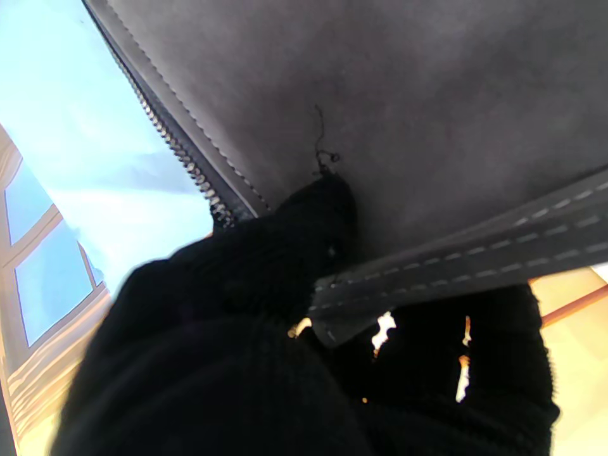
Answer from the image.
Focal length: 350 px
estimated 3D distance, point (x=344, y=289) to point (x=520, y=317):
5.9 cm.
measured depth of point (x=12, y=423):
64.0 cm.
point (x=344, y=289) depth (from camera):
11.0 cm.
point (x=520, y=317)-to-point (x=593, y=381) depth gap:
28.6 cm.
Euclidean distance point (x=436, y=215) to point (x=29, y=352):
84.9 cm.
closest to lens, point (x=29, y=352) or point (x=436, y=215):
Point (x=436, y=215).
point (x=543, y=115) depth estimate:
10.6 cm.
